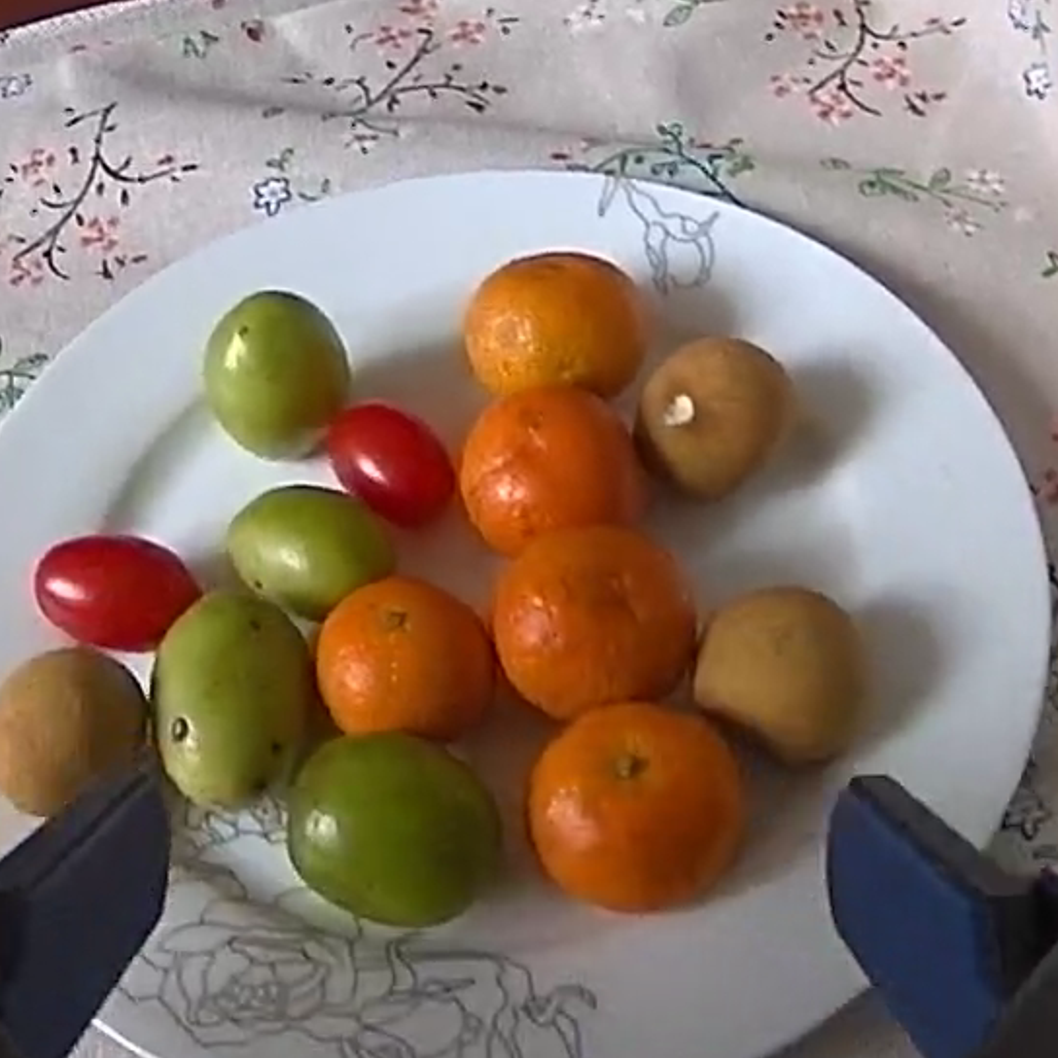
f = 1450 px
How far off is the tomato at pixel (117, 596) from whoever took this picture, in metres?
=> Looks like 0.248 metres.
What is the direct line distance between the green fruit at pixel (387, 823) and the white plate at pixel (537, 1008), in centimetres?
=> I get 3.6 centimetres.
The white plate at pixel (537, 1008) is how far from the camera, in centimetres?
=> Depth: 20.6 centimetres.
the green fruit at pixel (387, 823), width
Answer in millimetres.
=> About 32 millimetres across.
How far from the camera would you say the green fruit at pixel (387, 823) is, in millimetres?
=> Roughly 210 millimetres from the viewpoint.
